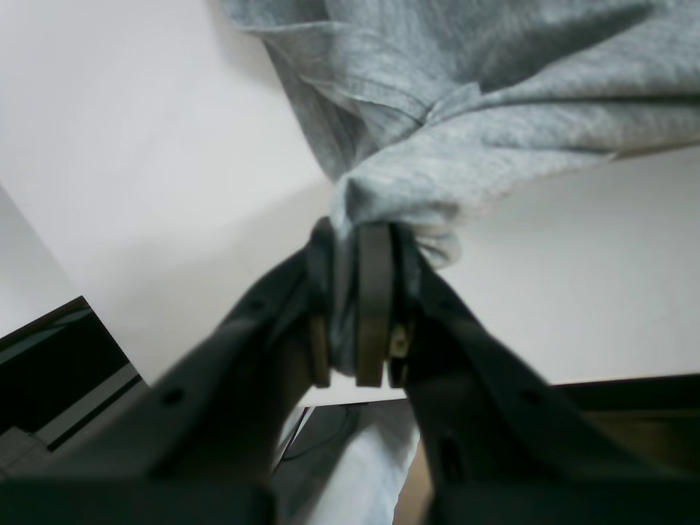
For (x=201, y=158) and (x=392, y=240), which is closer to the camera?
(x=392, y=240)

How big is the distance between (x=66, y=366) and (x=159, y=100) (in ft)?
3.214

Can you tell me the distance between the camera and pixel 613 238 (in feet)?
0.481

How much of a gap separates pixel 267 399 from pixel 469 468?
4.0 centimetres

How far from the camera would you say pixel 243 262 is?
0.826 feet

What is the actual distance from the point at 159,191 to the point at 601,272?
251mm

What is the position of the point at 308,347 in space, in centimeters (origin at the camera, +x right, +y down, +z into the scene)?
(-1.0, 2.0, 9.4)

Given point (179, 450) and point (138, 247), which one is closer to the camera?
point (179, 450)

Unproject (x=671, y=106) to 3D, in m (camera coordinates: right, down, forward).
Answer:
(0.088, -0.043, 0.106)

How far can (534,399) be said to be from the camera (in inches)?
2.39

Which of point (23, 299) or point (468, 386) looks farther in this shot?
point (23, 299)

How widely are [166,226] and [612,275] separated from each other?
257 mm

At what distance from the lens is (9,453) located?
2.543ft

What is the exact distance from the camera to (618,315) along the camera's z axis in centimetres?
15.7

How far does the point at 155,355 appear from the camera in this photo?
34.8 centimetres

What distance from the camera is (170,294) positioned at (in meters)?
0.302

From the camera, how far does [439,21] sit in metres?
0.133
